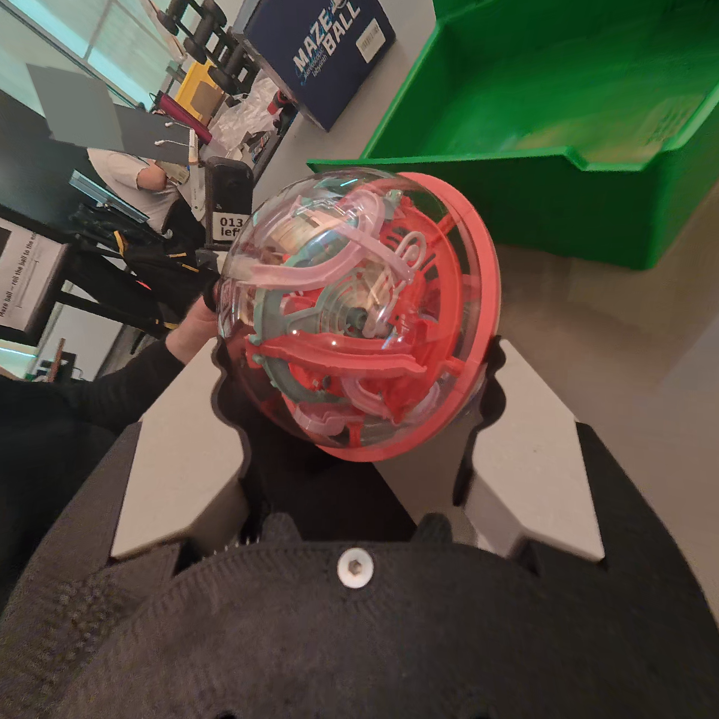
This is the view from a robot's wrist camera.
Depth reading at the dark blue box at (327, 58)? Answer in mm. Number only.
=> 458
So which is further, the maze ball at (358, 311) or the big green bin at (545, 136)?
=> big green bin
I'd like to know how much farther pixel (75, 415) is than pixel (382, 164) from where the camera is. Answer in mm. Number only.
=> 133
